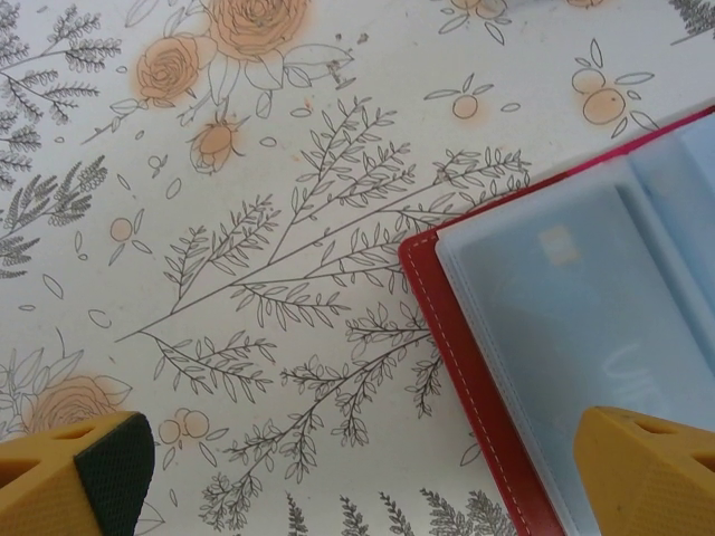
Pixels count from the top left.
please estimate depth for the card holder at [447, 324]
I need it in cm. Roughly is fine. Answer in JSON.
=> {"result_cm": 14}
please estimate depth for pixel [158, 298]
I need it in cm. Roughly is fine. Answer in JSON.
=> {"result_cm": 16}
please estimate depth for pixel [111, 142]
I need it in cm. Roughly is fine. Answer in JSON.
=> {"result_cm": 17}
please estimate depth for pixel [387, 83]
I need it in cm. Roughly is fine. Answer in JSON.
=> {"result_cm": 15}
